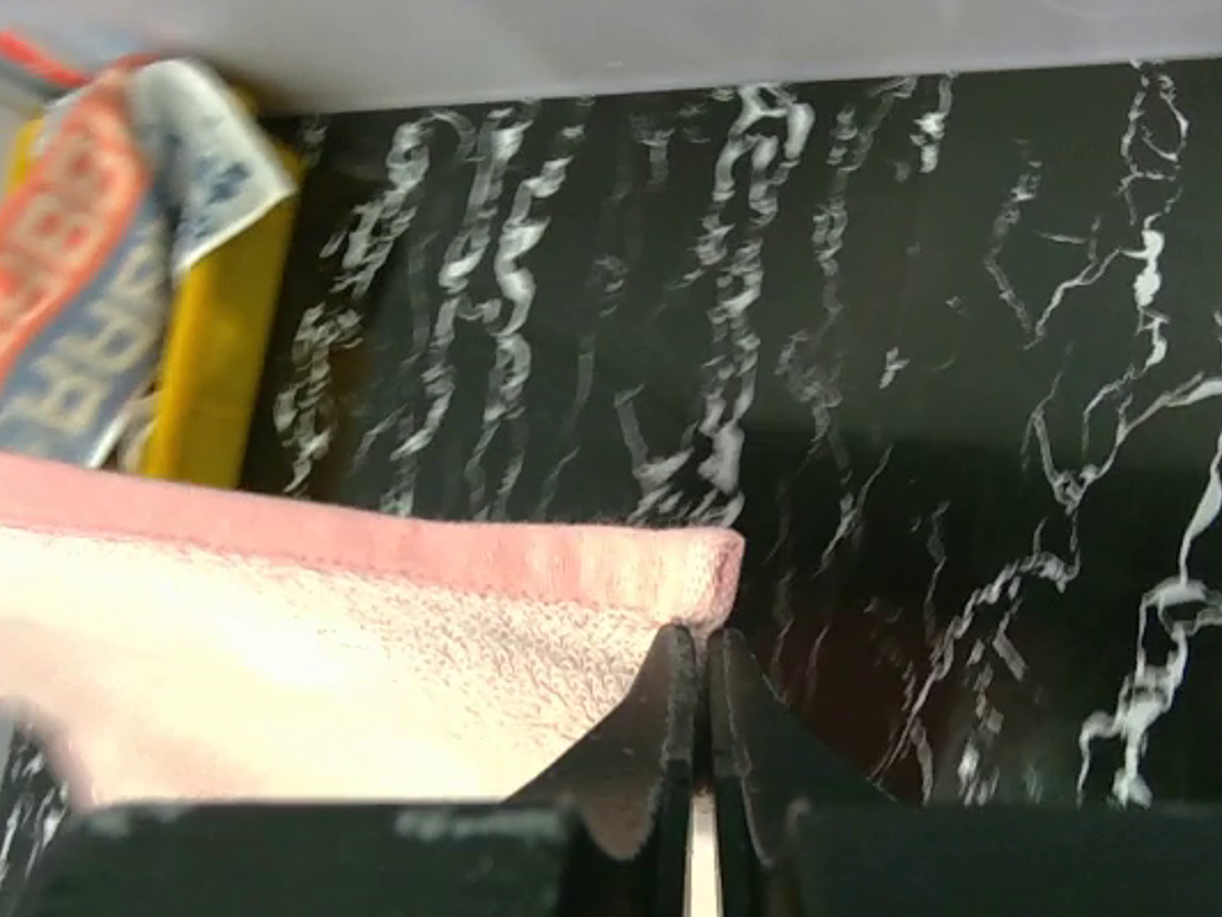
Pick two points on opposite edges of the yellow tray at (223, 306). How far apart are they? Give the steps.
Physical span ≈ 5.6 cm
Edge pixels: (171, 327), (265, 348)
Span in pixels = √((265 - 171)² + (348 - 327)²) = 96 px
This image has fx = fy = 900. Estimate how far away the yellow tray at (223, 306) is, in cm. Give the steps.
Distance from the camera = focal length × physical span / span in pixels = 900 × 5.6 / 96 = 52.5 cm
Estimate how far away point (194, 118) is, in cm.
51.8
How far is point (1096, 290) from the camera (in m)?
0.344
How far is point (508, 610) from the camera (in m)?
0.178
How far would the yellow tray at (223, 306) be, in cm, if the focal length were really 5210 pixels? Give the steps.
Distance from the camera = focal length × physical span / span in pixels = 5210 × 5.6 / 96 = 303.9 cm
